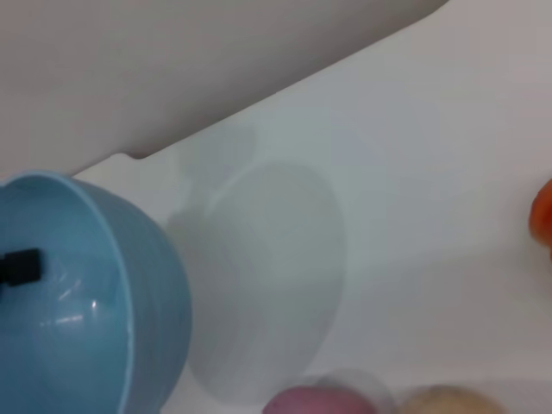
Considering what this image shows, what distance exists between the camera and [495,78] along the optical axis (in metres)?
0.28

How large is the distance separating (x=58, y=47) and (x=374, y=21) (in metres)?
0.23

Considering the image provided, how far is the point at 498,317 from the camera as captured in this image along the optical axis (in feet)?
0.77

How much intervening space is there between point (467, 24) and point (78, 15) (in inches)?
10.12

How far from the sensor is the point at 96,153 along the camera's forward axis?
535mm

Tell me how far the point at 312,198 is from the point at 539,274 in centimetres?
14.6

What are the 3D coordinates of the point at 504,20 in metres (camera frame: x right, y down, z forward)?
(0.121, -0.102, 0.287)

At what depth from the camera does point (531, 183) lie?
0.25 meters

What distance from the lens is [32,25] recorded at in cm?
37.7

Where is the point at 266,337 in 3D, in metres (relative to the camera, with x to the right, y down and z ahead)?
(-0.009, 0.080, 0.323)

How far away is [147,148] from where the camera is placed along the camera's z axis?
1.729 ft

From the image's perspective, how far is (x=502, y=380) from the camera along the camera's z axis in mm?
226

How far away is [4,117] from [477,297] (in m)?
0.43

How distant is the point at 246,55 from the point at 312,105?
72 mm

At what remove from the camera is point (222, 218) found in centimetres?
39.4

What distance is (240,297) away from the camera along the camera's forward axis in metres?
0.35

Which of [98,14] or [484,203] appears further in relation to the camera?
[98,14]

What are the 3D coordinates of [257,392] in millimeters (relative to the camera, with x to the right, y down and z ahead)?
(-15, 110, 314)

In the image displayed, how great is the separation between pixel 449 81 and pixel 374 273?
11.7cm

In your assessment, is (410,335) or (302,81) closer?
(410,335)
